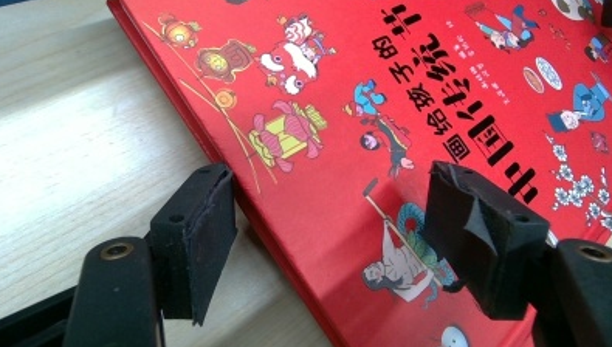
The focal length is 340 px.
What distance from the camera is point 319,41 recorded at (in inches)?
4.07

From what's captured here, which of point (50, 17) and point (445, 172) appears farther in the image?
point (50, 17)

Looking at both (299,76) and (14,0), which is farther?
(14,0)

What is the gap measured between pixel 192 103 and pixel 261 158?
0.023m

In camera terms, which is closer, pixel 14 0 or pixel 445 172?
pixel 445 172

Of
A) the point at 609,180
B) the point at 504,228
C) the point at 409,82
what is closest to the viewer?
the point at 504,228

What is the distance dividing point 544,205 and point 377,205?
66 mm

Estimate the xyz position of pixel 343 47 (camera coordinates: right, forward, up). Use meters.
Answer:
(0.012, 0.105, 0.040)

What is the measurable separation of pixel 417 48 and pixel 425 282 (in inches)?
3.09

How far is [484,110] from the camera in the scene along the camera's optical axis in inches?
4.72

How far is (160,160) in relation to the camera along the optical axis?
0.375ft

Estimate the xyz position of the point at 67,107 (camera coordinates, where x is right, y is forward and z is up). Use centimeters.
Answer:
(-8.1, 11.2, 2.2)

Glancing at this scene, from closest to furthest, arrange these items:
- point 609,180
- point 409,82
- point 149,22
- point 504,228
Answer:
point 504,228 < point 149,22 < point 409,82 < point 609,180

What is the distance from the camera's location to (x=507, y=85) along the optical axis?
0.427 feet

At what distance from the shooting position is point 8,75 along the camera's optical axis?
110 millimetres

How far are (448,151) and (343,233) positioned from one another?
0.046 m

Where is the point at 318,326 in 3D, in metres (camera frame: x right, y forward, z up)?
(0.004, 0.109, -0.049)

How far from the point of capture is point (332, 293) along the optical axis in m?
0.083

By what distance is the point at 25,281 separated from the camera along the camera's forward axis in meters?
0.091

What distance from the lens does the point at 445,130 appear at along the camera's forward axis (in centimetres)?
10.9

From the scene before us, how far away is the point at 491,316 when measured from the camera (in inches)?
2.72

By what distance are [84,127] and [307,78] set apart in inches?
3.04
